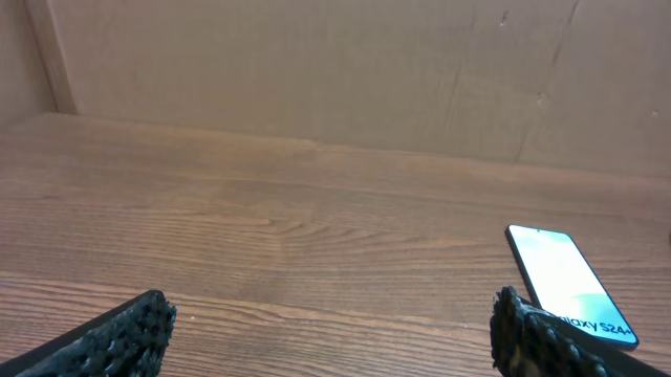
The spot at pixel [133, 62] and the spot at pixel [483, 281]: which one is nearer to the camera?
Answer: the spot at pixel [483, 281]
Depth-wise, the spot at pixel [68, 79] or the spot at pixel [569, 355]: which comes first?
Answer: the spot at pixel [569, 355]
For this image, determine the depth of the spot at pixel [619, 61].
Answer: 53.7 centimeters
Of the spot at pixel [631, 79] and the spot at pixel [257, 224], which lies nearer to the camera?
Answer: the spot at pixel [257, 224]
